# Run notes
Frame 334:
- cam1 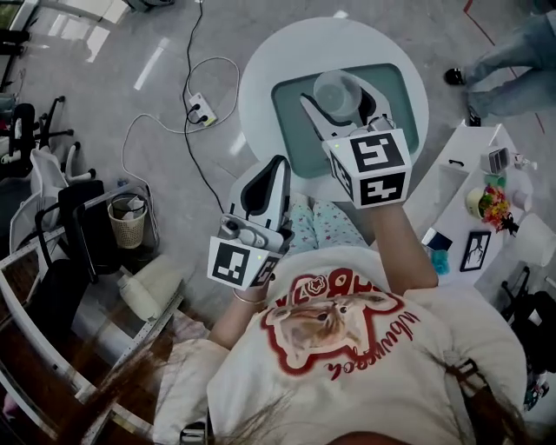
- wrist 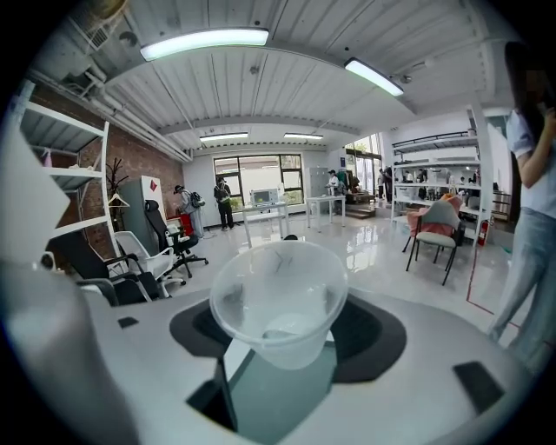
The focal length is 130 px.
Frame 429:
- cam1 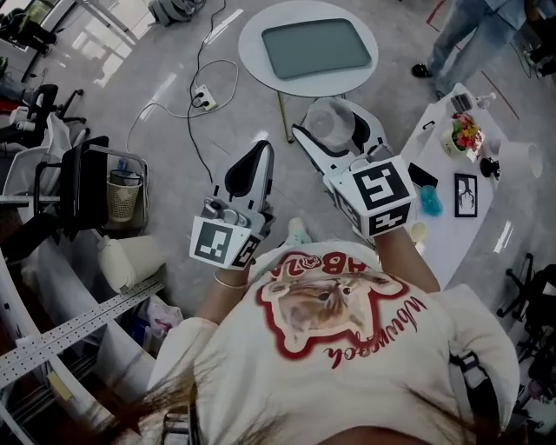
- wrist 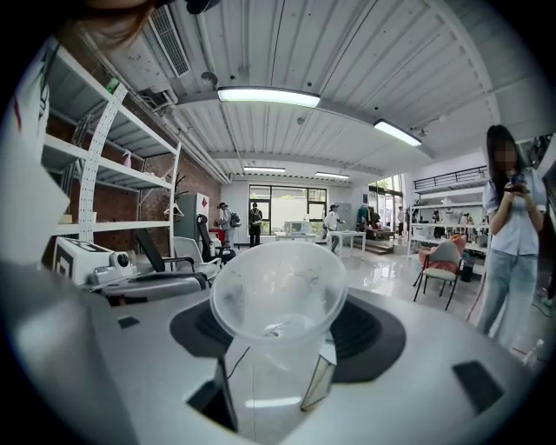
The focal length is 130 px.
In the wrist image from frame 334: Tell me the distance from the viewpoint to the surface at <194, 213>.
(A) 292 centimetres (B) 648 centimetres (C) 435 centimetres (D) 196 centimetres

(A)

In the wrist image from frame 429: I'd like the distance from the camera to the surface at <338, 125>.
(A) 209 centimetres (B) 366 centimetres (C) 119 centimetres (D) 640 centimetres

(A)

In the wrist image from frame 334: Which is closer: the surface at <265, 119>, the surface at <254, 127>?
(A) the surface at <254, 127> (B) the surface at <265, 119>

(B)

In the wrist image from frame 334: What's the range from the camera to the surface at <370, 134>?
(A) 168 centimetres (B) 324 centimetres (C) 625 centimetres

(B)

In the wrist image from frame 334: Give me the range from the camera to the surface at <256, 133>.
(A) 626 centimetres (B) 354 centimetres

(B)

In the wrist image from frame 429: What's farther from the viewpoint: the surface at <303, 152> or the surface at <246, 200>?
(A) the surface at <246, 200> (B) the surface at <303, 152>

(A)

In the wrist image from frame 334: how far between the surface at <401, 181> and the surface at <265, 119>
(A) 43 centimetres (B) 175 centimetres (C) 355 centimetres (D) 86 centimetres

(C)

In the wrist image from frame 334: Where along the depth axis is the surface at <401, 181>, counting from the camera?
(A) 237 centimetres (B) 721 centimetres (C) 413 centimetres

(A)

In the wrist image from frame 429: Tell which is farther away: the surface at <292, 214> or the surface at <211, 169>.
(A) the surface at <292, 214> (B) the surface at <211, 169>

(A)

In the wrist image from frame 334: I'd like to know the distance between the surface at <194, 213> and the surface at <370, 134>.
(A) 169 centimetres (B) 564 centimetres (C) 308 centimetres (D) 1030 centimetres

(B)

